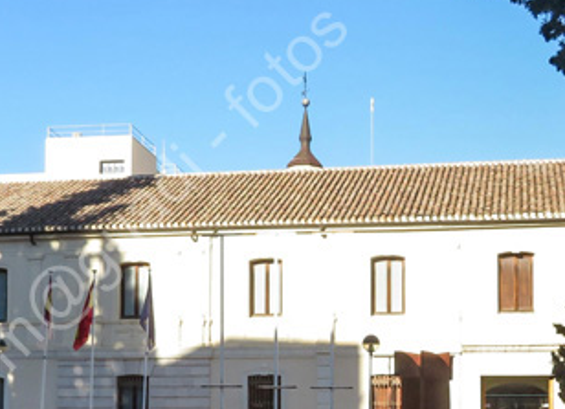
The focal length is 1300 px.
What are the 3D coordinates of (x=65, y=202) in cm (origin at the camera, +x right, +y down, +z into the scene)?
(-683, -6, 4046)

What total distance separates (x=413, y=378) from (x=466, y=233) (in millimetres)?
5063

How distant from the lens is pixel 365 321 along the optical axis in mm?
36306

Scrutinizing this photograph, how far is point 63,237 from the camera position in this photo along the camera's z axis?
126 feet

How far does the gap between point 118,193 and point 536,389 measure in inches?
560

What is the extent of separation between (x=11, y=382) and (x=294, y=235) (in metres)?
9.42

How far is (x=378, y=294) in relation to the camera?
36.6 metres

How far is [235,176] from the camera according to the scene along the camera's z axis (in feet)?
136

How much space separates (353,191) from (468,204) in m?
3.67

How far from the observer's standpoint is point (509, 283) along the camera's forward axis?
118ft

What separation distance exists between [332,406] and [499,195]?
764cm

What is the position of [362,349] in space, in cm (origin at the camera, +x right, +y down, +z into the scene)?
(217, 399, 3611)

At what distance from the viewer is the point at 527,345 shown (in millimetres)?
35453

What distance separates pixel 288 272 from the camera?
36.9 metres

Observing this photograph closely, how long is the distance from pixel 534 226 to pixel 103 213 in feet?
41.3

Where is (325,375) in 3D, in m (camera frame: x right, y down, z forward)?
(1.17, 4.69, 35.99)

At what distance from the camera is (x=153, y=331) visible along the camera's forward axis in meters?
36.5

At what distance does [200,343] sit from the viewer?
36.9 metres
